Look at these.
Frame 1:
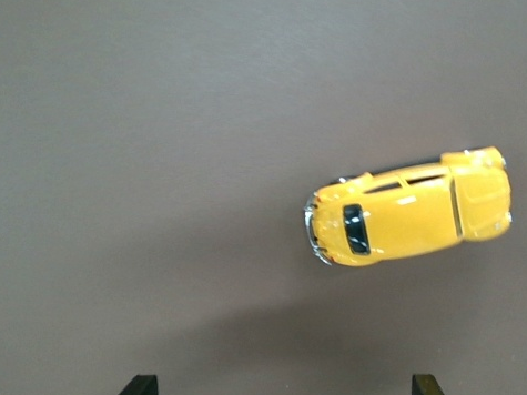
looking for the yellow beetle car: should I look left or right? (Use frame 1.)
right

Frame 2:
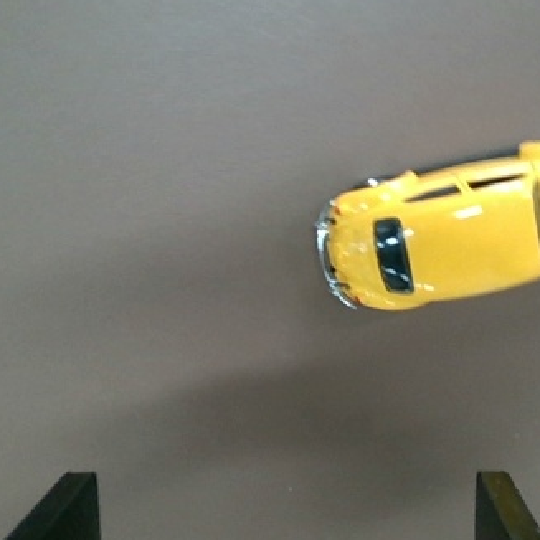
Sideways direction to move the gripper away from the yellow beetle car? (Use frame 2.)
left

